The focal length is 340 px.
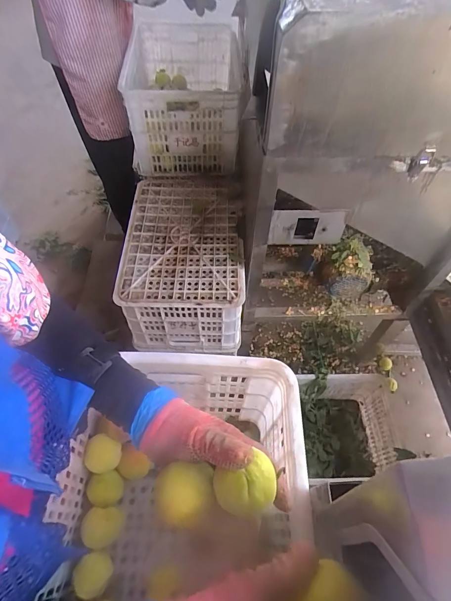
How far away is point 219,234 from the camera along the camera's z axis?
101.2cm

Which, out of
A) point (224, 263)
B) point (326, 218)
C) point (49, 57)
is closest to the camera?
point (326, 218)

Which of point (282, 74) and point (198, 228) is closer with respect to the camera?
point (282, 74)

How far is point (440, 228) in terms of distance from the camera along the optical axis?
0.888 meters

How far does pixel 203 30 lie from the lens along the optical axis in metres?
1.192

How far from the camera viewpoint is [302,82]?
55.7cm

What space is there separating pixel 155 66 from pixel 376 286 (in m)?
1.175

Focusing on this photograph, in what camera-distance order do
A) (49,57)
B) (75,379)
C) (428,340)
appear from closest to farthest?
(75,379)
(49,57)
(428,340)

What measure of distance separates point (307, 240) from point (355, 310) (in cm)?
43.1

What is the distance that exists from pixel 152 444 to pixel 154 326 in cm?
64.7

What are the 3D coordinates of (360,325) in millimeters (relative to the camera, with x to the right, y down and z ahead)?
(676, 127, 1679)

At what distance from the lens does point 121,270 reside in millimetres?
927

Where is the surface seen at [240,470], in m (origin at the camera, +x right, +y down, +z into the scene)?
(0.012, 0.144, 0.284)

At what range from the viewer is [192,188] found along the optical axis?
3.597 ft

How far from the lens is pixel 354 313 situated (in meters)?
1.188

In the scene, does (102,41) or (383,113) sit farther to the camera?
(102,41)

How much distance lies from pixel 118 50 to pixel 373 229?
3.098ft

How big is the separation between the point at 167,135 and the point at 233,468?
1002 mm

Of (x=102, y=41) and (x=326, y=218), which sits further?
(x=102, y=41)

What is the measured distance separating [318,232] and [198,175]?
18.10 inches

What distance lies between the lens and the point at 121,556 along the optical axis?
56.5 centimetres

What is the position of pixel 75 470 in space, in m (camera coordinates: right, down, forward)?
(-0.242, 0.275, 0.543)

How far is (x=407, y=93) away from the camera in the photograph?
672 mm
